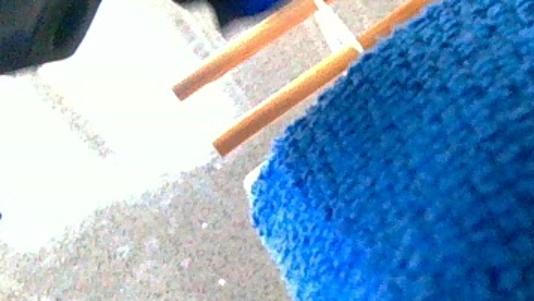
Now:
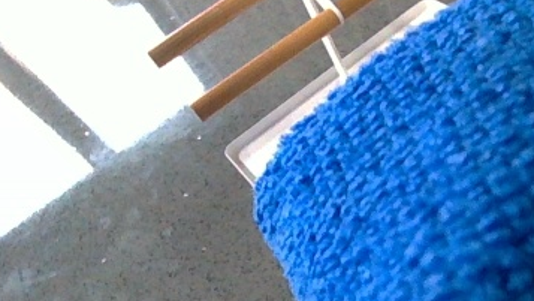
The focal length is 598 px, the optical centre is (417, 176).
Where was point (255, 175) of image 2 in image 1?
hidden
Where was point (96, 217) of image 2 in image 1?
[115, 246]
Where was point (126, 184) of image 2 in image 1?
[145, 212]
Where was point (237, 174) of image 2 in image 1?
hidden
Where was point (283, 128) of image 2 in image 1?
hidden
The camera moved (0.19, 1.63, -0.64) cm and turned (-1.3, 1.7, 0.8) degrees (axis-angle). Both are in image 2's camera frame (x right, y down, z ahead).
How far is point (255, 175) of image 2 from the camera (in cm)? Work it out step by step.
In image 1: hidden, so can't triangulate
Depth by eye ≈ 50.2 cm
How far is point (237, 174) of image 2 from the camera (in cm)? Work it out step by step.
In image 1: hidden, so can't triangulate
Depth by eye ≈ 51.3 cm
